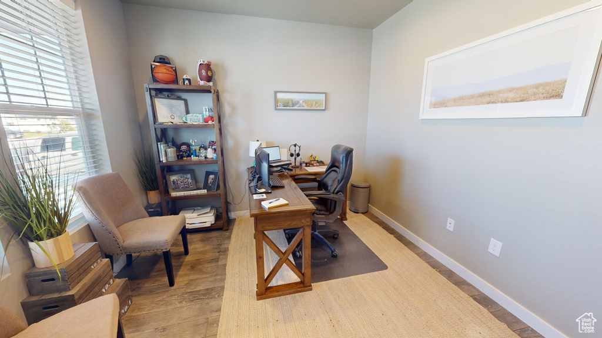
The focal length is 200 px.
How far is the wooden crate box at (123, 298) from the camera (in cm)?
147.4
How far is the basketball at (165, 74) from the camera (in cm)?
227.9
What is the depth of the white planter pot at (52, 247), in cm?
115.4
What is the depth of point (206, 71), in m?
2.382
